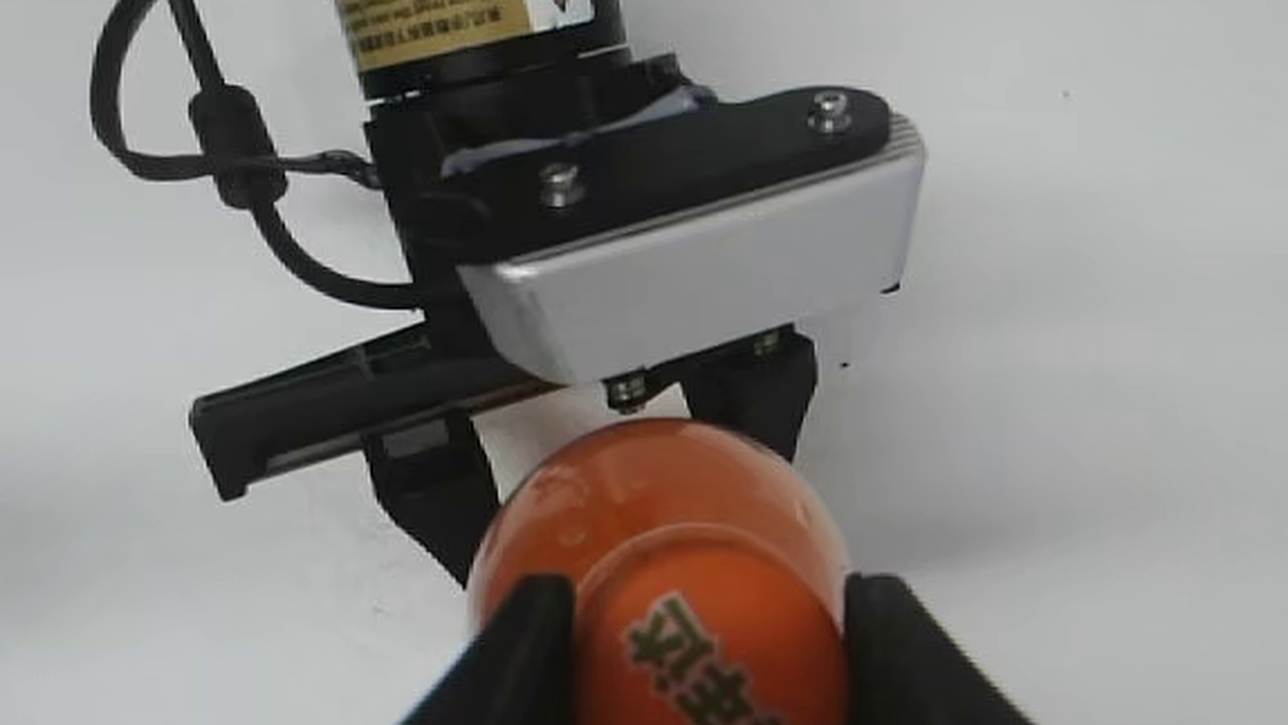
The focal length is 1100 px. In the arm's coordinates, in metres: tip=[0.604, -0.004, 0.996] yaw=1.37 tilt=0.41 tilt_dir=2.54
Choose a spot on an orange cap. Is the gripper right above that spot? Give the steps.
Orange cap: pixel (714, 690)
Spot straight below the gripper: (712, 664)
Error right in the image ≈ -0.001 m
Error up in the image ≈ 0.000 m
Image right, in the arm's axes = (cos(yaw), sin(yaw)) = (cos(1.37), sin(1.37)) = (0.199, 0.980)
Image up, in the arm's axes = (-sin(yaw), cos(yaw)) = (-0.980, 0.199)
Move = error right × image right + error up × image up = -0.001 × (0.199, 0.980) + 0.000 × (-0.980, 0.199) = (0.000, -0.001) m
Goal = tip + move = (0.604, -0.004) + (0.000, -0.001) = (0.604, -0.005) m
Length of the move = √(0.000² + (-0.001)²) = 0.001 m
Lined up (within 0.02 m)? 0.001 < 0.02, so yes
